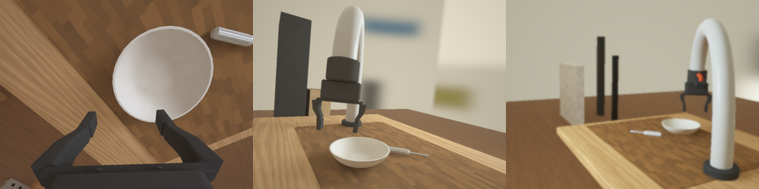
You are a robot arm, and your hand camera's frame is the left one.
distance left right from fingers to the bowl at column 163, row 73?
64 mm to the right
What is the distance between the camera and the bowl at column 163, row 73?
183 mm
